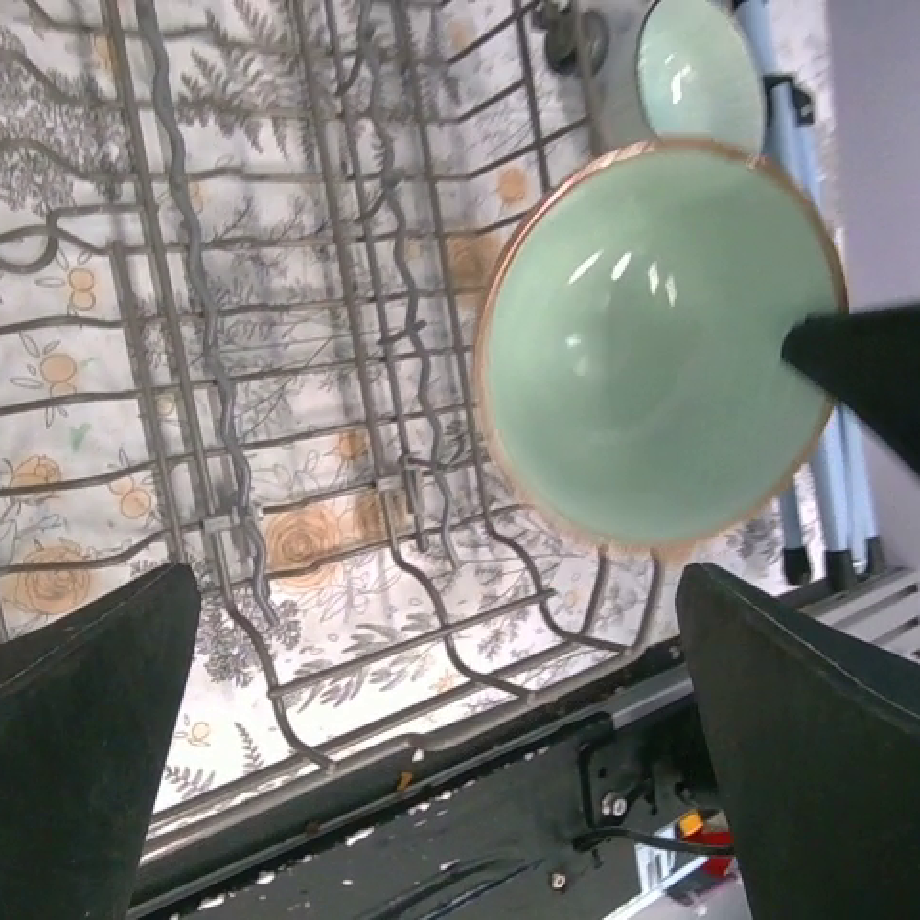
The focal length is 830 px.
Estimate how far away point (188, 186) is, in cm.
34.7
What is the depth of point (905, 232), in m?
0.683
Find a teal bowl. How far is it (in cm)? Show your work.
Position in the image: (667, 267)
Endpoints: (627, 546), (689, 141)
Size in pixels = sqrt((689 - 627)**2 + (546 - 141)**2) = 410 px
Real size ~ 11.5 cm
Depth = focal length * real size / size in pixels = 830 * 11.5 / 410 = 23.3 cm
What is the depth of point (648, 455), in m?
0.260
